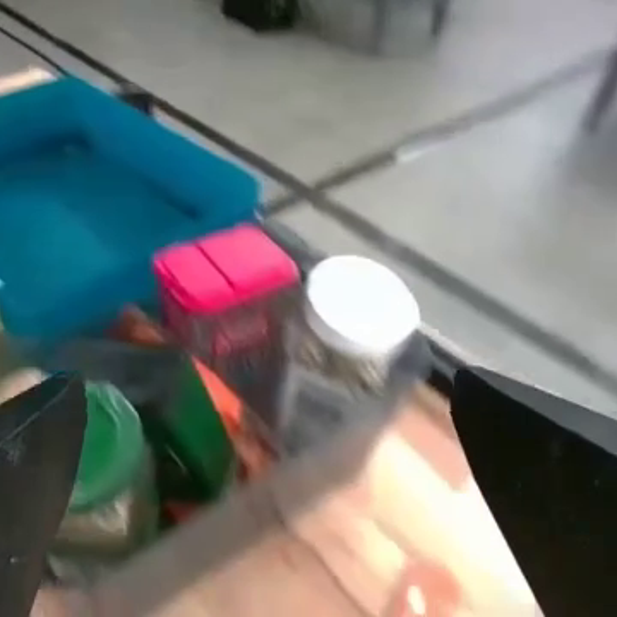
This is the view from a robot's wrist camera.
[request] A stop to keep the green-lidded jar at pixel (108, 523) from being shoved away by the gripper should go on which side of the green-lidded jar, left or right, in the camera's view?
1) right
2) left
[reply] 2
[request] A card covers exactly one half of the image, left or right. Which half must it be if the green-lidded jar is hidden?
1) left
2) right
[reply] 1
